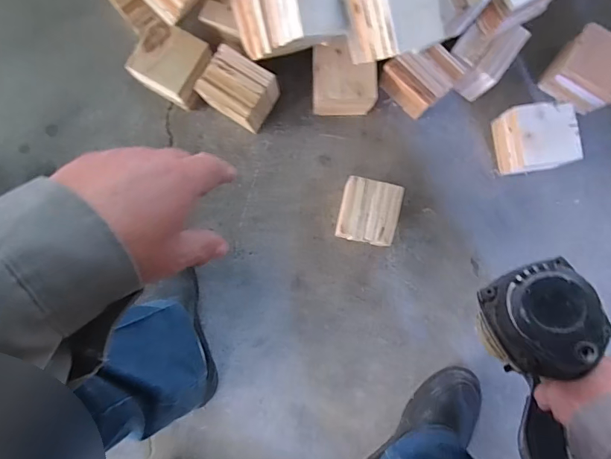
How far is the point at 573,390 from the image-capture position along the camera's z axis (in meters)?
0.417

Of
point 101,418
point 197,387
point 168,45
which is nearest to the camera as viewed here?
point 101,418

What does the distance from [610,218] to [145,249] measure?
771mm

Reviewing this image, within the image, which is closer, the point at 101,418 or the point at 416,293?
the point at 101,418

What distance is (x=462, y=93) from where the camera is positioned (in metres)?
0.712

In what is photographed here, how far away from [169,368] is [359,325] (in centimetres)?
31.5

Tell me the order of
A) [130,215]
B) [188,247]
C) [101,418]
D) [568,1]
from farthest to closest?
[568,1] → [101,418] → [188,247] → [130,215]

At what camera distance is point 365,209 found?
0.611 m

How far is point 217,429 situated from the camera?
686 millimetres

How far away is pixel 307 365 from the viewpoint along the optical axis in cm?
69.2

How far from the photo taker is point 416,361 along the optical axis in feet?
2.274

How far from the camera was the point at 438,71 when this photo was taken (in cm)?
62.9

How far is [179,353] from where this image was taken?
560 millimetres

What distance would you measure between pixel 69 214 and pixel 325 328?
52.9 centimetres

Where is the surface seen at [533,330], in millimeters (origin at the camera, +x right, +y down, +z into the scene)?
(220, 97, 402)

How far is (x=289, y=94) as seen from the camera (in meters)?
0.714

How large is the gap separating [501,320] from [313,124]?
43.5cm

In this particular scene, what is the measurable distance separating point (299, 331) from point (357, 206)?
235 mm

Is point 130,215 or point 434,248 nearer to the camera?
point 130,215

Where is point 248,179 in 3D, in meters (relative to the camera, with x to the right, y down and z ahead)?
(-0.097, -0.084, 0.711)

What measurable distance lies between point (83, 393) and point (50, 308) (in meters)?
0.198

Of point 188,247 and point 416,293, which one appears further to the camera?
point 416,293

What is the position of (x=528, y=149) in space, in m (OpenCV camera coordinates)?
(0.341, -0.122, 0.637)
